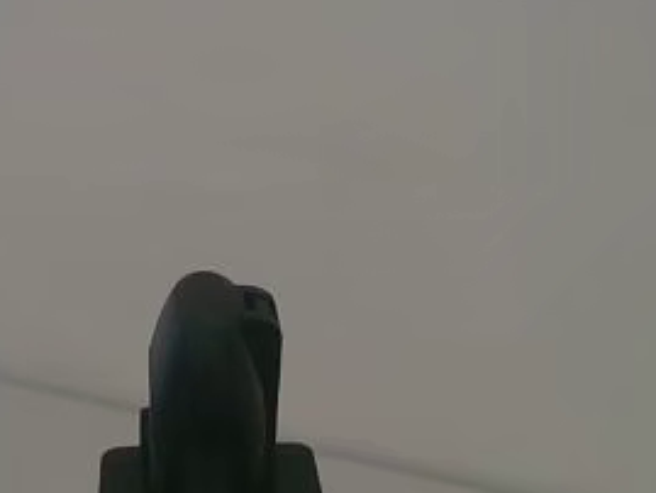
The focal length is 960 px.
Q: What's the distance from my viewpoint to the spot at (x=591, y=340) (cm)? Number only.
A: 48.3
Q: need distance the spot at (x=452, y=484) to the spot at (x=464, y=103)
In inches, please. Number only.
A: 7.7
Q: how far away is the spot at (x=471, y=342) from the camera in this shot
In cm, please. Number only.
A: 50.4
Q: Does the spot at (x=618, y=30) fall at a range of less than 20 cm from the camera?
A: No.
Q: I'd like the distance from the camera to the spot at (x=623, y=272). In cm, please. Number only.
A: 46.8
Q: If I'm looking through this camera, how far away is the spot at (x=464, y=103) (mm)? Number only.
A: 463
